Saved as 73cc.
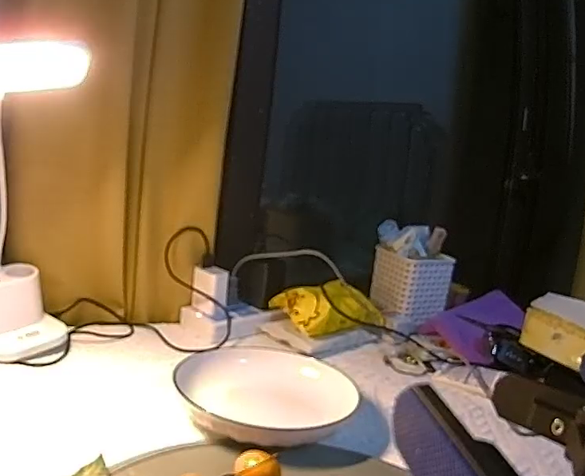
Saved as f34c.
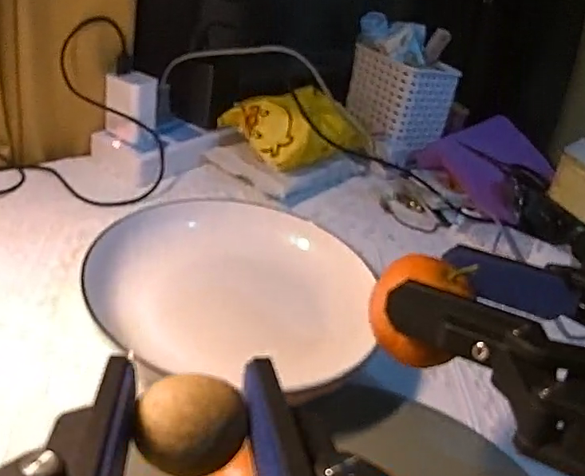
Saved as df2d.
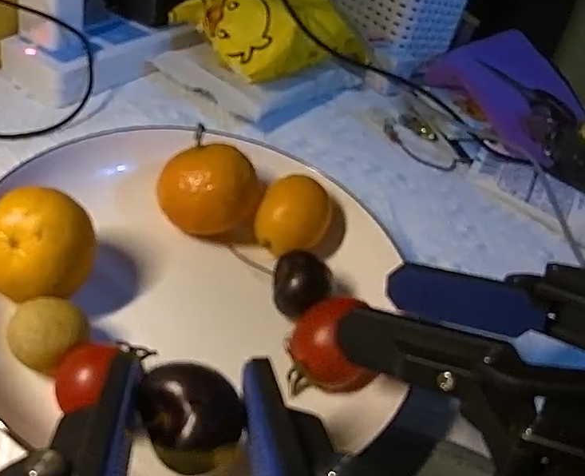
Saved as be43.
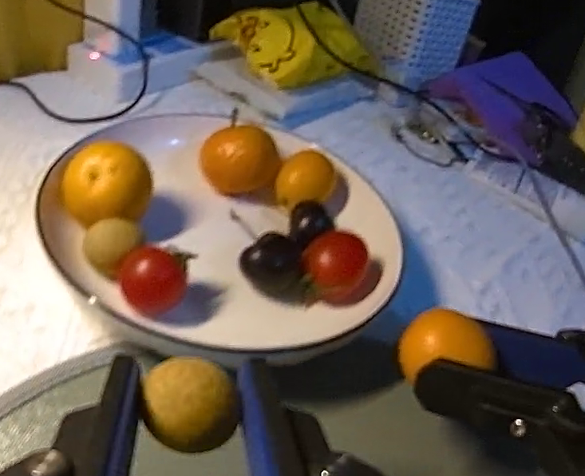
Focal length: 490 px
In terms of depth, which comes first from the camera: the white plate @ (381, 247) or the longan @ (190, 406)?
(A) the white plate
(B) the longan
B

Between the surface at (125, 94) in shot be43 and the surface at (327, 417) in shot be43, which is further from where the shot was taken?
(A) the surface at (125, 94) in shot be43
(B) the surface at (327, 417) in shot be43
A

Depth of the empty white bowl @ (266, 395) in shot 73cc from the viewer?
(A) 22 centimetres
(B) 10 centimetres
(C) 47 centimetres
C

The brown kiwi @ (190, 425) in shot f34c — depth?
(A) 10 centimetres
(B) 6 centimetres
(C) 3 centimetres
A

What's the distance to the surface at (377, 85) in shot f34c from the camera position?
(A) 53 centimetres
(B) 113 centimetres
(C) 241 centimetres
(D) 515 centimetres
A

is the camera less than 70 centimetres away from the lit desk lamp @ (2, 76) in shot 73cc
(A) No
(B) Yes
B

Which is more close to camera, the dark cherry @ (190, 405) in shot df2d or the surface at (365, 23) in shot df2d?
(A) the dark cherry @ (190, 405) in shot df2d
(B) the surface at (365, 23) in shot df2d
A

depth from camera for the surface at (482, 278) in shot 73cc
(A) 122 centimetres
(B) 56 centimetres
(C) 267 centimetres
A

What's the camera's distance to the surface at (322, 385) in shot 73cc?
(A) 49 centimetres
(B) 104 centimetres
A

